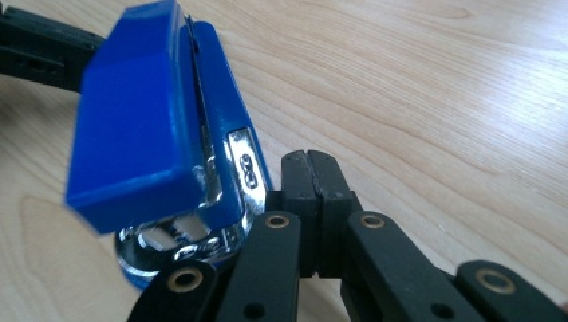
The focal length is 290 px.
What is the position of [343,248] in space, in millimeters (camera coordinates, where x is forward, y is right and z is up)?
(76, 16, -23)

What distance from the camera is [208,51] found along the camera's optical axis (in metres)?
0.144

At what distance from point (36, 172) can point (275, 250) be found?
0.421ft

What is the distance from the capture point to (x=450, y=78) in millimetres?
143

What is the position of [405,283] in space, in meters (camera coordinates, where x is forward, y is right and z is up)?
(0.052, 0.022, -0.022)

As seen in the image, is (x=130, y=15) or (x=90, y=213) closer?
(x=90, y=213)

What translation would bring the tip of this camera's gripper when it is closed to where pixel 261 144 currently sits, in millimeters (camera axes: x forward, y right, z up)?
(17, -18, 14)

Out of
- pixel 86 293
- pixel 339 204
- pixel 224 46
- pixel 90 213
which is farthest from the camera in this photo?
pixel 224 46

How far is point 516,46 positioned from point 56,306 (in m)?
0.235

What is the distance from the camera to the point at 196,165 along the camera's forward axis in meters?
0.060

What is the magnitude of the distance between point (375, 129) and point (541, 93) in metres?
0.082

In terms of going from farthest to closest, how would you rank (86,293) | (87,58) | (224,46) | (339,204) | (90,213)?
(224,46)
(87,58)
(86,293)
(339,204)
(90,213)

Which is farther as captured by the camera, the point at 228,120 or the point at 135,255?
the point at 228,120

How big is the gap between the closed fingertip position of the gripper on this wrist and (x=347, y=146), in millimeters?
27

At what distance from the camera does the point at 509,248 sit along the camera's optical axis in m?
0.101

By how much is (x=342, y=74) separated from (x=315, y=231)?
0.318 ft

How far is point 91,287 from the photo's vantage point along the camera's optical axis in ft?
0.337

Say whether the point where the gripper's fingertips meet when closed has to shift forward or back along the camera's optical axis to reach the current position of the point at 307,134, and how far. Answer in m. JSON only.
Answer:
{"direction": "forward", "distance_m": 0.018}

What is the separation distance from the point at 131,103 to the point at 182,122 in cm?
1.4

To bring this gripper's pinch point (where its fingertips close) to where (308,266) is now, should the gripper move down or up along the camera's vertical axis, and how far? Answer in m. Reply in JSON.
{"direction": "down", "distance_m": 0.022}

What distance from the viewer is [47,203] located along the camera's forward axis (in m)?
0.121

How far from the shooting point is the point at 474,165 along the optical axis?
0.118 m

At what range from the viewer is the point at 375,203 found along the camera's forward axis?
0.113 meters

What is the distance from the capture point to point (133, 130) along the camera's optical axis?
61mm

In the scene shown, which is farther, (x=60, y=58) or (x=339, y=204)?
(x=60, y=58)

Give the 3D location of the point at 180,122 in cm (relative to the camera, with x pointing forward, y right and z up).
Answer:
(6.3, -2.2, 0.8)

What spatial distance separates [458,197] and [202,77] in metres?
0.118
